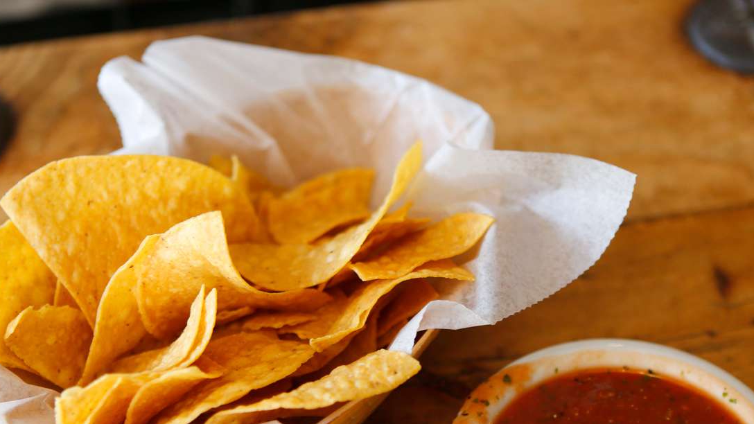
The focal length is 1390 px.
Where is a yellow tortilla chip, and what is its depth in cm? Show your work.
Pixel: (117, 213)
Opposite edges: (19, 230), (242, 192)
Size in pixels = sqrt((242 - 19)^2 + (230 - 192)^2) = 226 px
Real size ≈ 7.5 cm
Distance = focal length * real size / size in pixels = 1390 * 7.5 / 226 = 46.1 cm
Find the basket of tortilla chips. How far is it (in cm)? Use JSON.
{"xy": [199, 296], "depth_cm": 43.5}
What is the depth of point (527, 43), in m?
0.632
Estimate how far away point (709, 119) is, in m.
0.584
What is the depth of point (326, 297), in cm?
46.5
